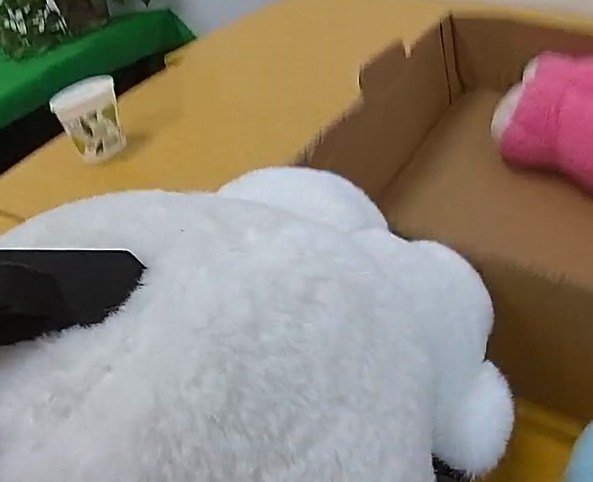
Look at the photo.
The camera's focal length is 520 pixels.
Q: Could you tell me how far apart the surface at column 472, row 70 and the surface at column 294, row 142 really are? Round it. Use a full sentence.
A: In the real scene, the surface at column 472, row 70 and the surface at column 294, row 142 are separated by 7 inches, point to point.
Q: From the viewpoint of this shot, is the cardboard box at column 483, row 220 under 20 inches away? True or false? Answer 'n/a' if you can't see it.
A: true
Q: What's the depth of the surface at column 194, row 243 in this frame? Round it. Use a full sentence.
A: Looking through the camera, the surface at column 194, row 243 is about 4 inches away.
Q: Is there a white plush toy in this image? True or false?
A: true
